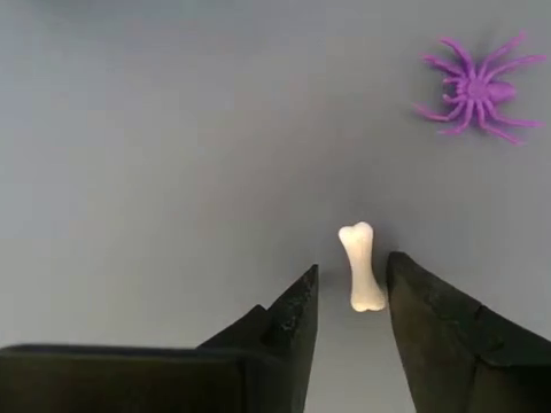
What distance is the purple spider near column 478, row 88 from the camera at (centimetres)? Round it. Roughly 9 cm.
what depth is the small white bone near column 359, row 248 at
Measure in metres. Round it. Roughly 0.10 m.
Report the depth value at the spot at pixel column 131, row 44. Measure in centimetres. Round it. Roughly 10 cm.
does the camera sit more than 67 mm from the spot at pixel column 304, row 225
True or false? True.
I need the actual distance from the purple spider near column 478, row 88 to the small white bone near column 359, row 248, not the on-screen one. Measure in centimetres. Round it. Roughly 5 cm.
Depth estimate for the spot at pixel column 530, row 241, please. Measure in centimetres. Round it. Roughly 10 cm.
